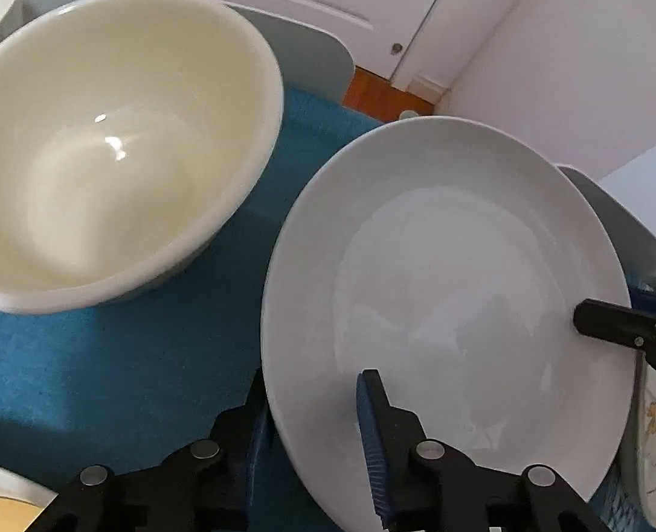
Question: At which pixel can you see a blue mat, and how far away, in inches? Write can't see it for anything that's not in the picture.
Answer: (88, 375), 4.5 inches

Question: Work out how far the cream bowl at (99, 158) is from the camera's viewpoint. Write can't see it for anything that's not in the picture.
Answer: 5.8 inches.

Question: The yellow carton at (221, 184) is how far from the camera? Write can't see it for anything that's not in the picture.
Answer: can't see it

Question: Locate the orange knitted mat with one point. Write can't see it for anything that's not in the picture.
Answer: can't see it

